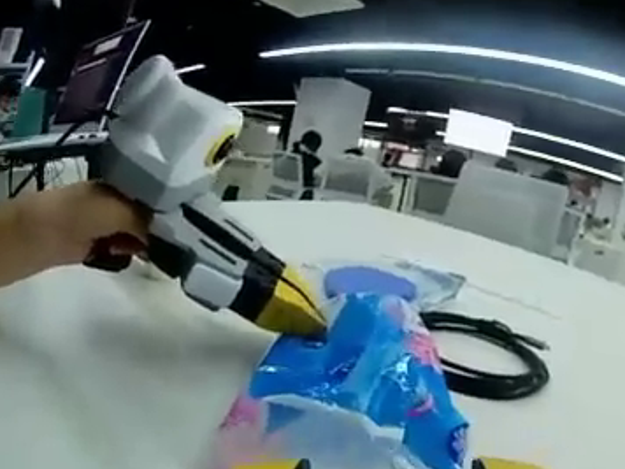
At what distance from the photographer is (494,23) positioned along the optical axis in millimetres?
2952

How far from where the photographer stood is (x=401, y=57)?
454.6 centimetres

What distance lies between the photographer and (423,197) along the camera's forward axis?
8.438 ft

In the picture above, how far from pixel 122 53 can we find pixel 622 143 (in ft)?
18.730

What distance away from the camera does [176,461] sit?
0.460 ft

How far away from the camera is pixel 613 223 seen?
3951mm

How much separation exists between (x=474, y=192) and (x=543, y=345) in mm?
1191

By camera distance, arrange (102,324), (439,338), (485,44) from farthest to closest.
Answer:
(485,44) → (439,338) → (102,324)

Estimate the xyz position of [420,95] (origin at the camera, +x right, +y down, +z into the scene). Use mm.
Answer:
(1455, -2050, 4970)

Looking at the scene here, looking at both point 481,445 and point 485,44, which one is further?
point 485,44

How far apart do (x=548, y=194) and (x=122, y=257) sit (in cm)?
137.8

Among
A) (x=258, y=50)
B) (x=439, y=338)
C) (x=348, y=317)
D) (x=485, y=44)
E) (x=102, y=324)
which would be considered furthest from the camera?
(x=258, y=50)

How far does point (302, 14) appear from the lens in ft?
12.300

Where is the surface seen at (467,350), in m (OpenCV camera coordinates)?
(0.131, 0.098, 0.286)

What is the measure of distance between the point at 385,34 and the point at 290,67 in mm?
1711

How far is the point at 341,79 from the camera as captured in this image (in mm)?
5131

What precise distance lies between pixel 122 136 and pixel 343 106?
5.322 metres

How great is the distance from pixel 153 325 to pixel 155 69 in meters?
0.180

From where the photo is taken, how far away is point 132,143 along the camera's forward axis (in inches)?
7.41

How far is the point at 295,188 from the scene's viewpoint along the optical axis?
359.4 cm

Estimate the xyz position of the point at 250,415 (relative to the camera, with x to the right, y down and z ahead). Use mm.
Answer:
(-29, 73, 141)

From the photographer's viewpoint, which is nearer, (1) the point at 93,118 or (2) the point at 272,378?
(2) the point at 272,378

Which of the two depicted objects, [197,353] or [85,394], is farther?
[197,353]
